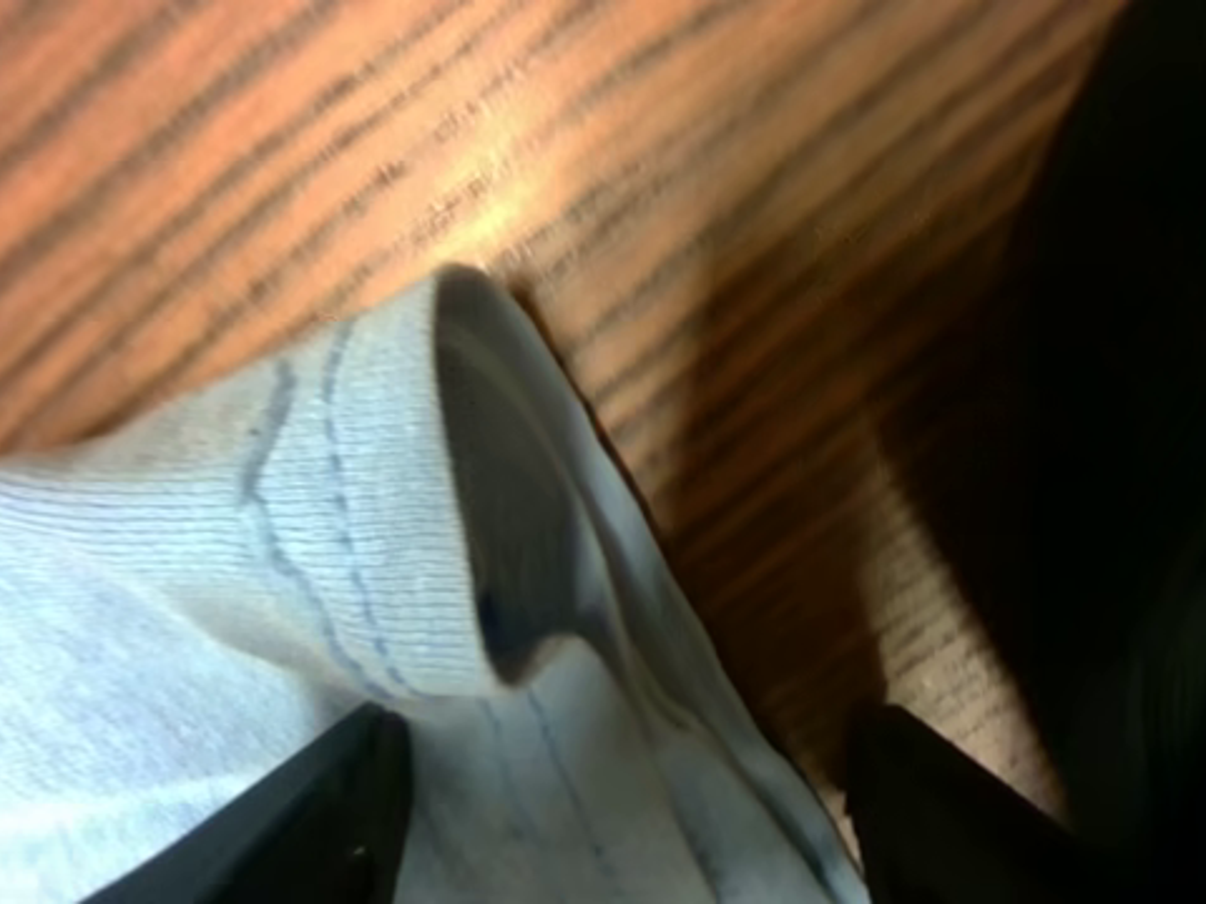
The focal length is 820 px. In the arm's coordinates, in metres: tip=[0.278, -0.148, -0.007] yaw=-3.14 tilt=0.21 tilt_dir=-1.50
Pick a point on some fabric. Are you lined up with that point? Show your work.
Fabric: pixel (353, 536)
Where the gripper would land: (626, 747)
Offset right in the picture ≈ -0.023 m
Offset up in the picture ≈ 0.032 m
Picture right, in the arm's axes = (cos(yaw), sin(yaw)) = (cos(-3.14), sin(-3.14)) = (-1.000, -0.002)
Picture up, in the arm's axes = (-sin(yaw), cos(yaw)) = (0.002, -1.000)
Move = offset right × picture right + offset up × picture up = -0.023 × (-1.000, -0.002) + 0.032 × (0.002, -1.000) = (0.023, -0.032) m
Goal = tip + move = (0.278, -0.148) + (0.023, -0.032) = (0.301, -0.180) m
Distance to move = √(0.023² + (-0.032)²) = 0.039 m
Lined up (within 0.02 m)? 0.039 ≥ 0.02, so no
